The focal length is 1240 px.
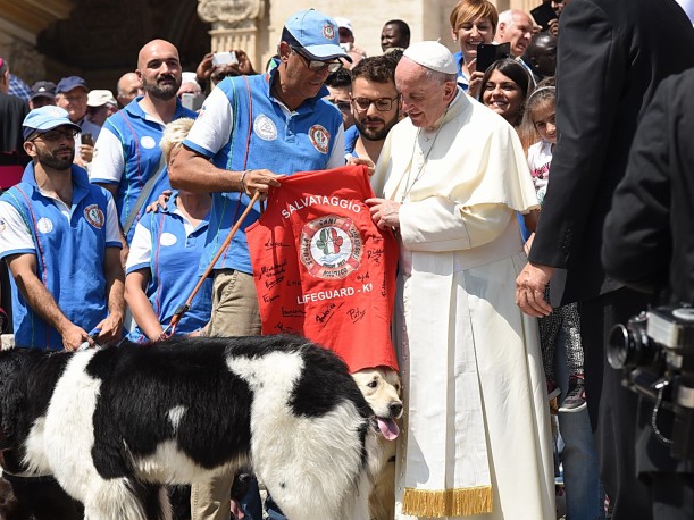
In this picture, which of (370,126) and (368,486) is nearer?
(368,486)

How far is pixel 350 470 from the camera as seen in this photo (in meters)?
5.05

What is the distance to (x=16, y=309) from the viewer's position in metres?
6.70

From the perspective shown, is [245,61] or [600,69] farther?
[245,61]

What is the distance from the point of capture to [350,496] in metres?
5.07

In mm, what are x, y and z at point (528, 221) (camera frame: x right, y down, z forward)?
(856, -179, 5819)

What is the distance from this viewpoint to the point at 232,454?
16.8ft

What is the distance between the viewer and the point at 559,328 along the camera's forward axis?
19.9ft

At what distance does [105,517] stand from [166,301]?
1.74m

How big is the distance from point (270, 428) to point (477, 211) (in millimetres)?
1332

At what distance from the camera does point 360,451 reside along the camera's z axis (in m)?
5.07

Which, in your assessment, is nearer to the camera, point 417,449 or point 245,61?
point 417,449

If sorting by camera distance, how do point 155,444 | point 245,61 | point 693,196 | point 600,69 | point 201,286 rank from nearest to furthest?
point 693,196, point 600,69, point 155,444, point 201,286, point 245,61

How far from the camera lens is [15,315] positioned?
22.0 feet

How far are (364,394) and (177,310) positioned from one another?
1.21 metres

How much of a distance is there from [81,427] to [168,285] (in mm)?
1541

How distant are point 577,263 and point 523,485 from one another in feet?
4.37

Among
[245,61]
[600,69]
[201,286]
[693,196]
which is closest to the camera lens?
[693,196]

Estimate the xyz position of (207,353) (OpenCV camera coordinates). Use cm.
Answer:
(-58, 39, 517)

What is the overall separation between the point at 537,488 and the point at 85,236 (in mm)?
2837

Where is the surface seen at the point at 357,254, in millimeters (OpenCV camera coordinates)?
(47, -23, 5668)

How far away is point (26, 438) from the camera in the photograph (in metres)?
5.45

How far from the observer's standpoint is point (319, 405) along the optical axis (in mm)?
5015
